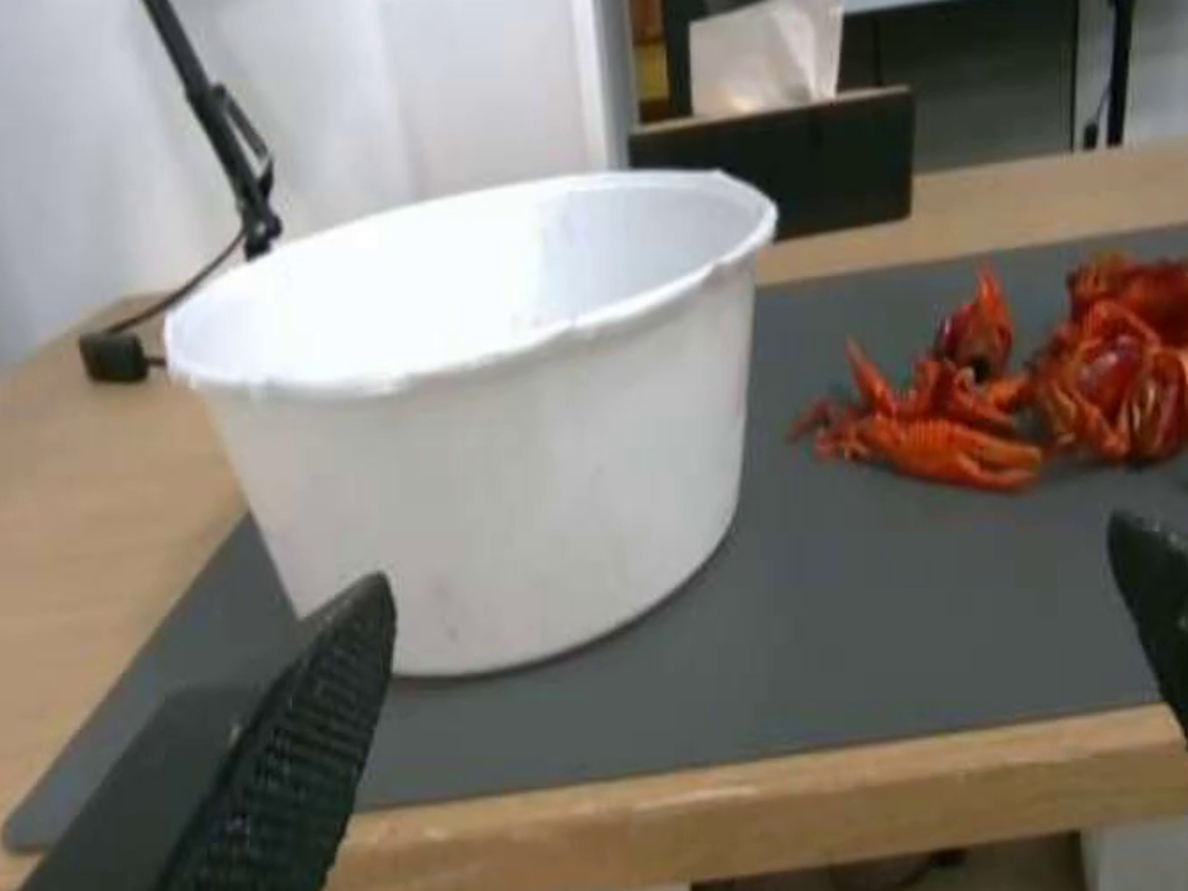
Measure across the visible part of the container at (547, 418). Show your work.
True size ≈ 17.8 cm
Opposite edges: (240, 480), (745, 379)
Size in the image = √((745 − 240)² + (480 − 379)²) = 515 px
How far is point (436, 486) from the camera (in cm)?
27.6
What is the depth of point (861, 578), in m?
0.32
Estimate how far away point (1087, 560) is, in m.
0.32
